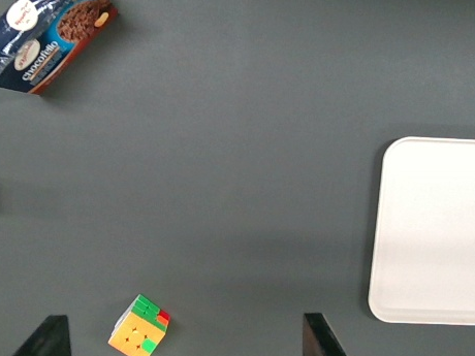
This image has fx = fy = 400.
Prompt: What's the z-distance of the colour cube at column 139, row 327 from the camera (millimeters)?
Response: Roughly 514 millimeters from the viewpoint.

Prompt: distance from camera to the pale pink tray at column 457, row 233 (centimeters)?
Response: That's 55.7 centimeters.

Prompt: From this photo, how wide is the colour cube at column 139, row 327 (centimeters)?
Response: Something like 5.9 centimeters.

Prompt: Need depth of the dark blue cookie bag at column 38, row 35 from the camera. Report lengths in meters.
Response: 0.423 meters or so.

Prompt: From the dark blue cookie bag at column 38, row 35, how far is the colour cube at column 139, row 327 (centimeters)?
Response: My estimate is 36.5 centimeters.

